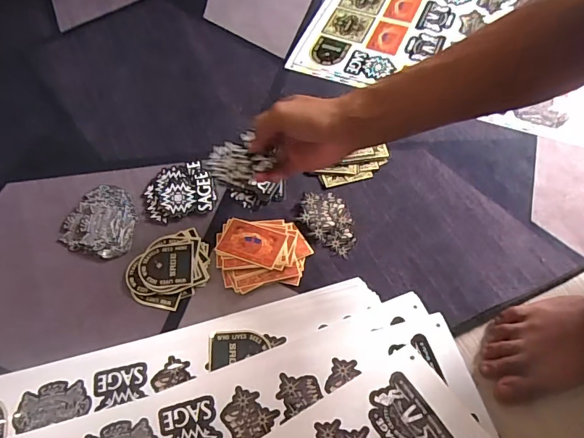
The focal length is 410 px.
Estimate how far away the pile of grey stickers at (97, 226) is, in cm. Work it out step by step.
Edges: (110, 184), (91, 258)
Actual size ≈ 10.1 cm
Apparent size = sqrt((110 - 91)^2 + (258 - 184)^2) = 76 px
Depth = focal length * actual size / apparent size = 410 * 10.1 / 76 = 54.5 cm
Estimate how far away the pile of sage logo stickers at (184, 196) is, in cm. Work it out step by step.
Edges: (143, 202), (215, 183)
Actual size ≈ 10.2 cm
Apparent size = sqrt((215 - 143)^2 + (202 - 183)^2) = 74 px
Depth = focal length * actual size / apparent size = 410 * 10.2 / 74 = 56.5 cm
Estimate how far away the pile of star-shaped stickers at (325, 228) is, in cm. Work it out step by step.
Edges: (332, 193), (332, 254)
Actual size ≈ 7.9 cm
Apparent size = 254 - 193 = 61 px
Depth = focal length * actual size / apparent size = 410 * 7.9 / 61 = 53.1 cm
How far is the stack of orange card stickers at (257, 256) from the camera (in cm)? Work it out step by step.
Edges: (213, 251), (313, 251)
Actual size ≈ 12.4 cm
Apparent size = 313 - 213 = 100 px
Depth = focal length * actual size / apparent size = 410 * 12.4 / 100 = 50.8 cm
